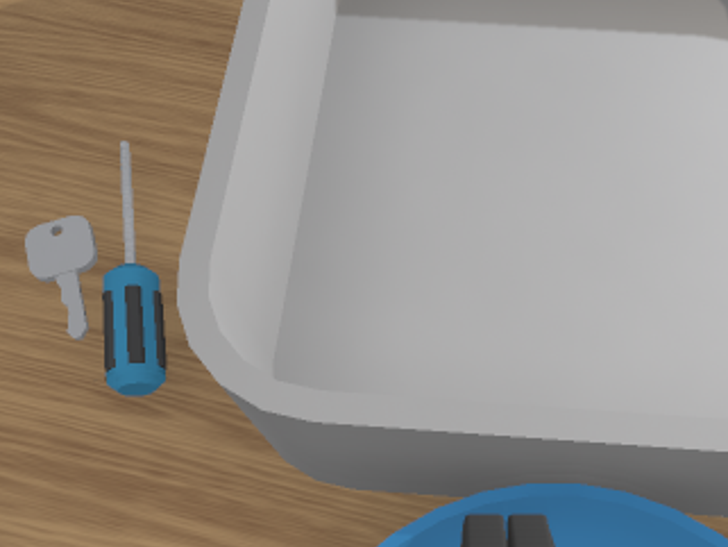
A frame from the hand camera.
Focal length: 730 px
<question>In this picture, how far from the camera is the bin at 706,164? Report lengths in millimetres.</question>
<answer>248</answer>
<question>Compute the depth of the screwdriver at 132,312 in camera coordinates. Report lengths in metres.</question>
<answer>0.227</answer>
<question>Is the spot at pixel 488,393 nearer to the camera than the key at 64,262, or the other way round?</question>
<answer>spot at pixel 488,393</answer>
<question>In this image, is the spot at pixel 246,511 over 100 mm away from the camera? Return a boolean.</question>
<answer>true</answer>
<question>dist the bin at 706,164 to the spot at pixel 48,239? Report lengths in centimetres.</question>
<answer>22.7</answer>
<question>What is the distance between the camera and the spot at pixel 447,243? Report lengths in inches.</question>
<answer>9.6</answer>
